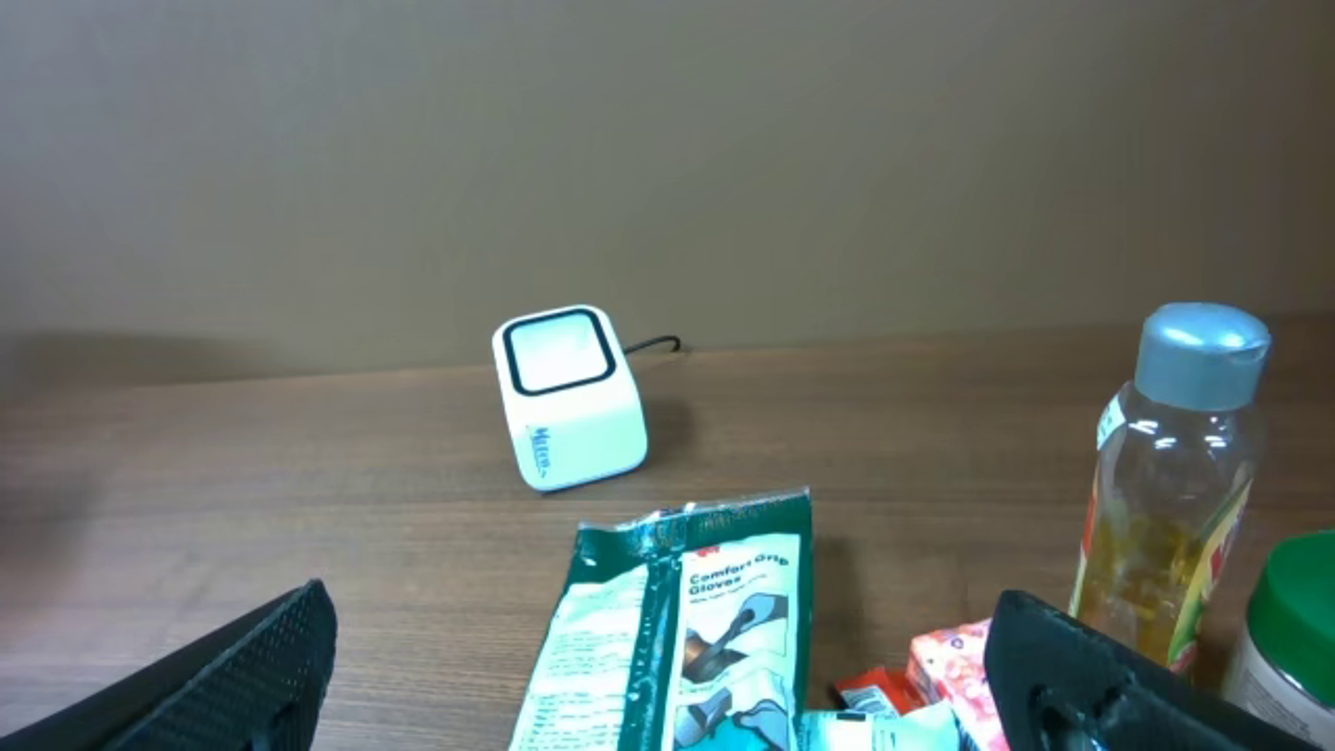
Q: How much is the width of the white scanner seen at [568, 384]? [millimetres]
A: 88 millimetres.
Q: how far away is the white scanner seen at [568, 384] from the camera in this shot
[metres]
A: 0.462 metres.
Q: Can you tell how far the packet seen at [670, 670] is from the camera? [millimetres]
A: 285 millimetres.
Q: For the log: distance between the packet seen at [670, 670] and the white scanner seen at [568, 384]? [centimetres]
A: 22.3 centimetres.
